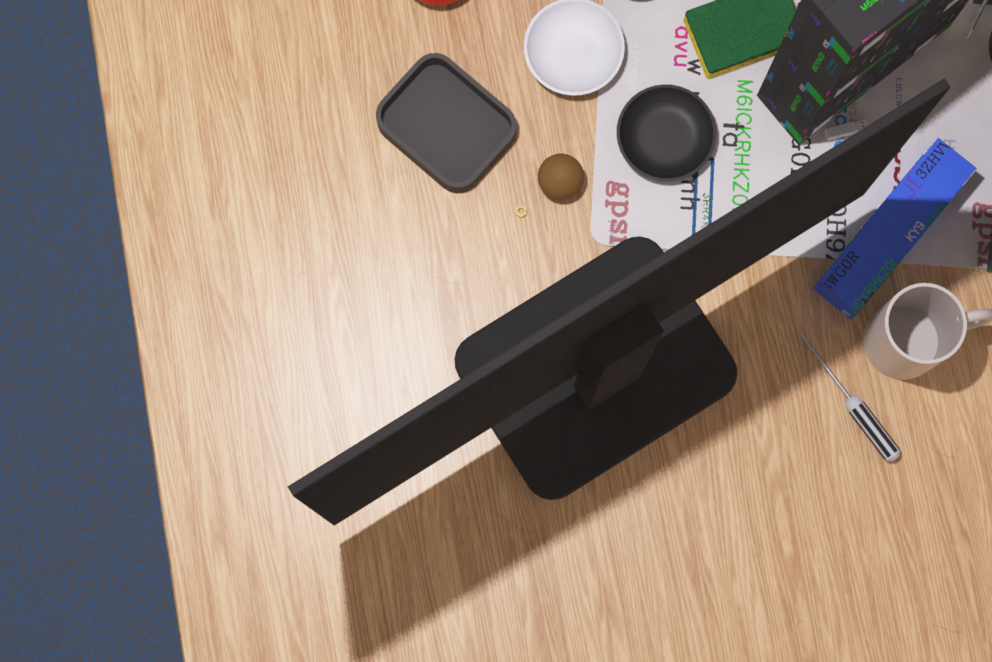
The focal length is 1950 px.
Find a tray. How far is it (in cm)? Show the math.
Location: (446, 122)
Endpoints: (398, 81), (494, 164)
Apparent size = √((494 − 398)² + (164 − 81)²) = 127 px
Real size ≈ 11.9 cm
Depth = focal length × real size / apparent size = 1950 × 11.9 / 127 = 182.7 cm
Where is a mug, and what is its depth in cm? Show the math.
Location: (918, 330)
Endpoints: (895, 295), (949, 357)
Apparent size = √((949 − 895)² + (357 − 295)²) = 82 px
Real size ≈ 7.3 cm
Depth = focal length × real size / apparent size = 1950 × 7.3 / 82 = 173.6 cm
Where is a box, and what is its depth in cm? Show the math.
Location: (894, 229)
Endpoints: (831, 304), (957, 152)
Apparent size = √((957 − 831)² + (304 − 152)²) = 197 px
Real size ≈ 17.9 cm
Depth = focal length × real size / apparent size = 1950 × 17.9 / 197 = 177.2 cm
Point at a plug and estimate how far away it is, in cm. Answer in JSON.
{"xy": [845, 129], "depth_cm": 180.4}
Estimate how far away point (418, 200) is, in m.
1.809
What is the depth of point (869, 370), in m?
1.783
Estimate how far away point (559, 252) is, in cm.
180.1
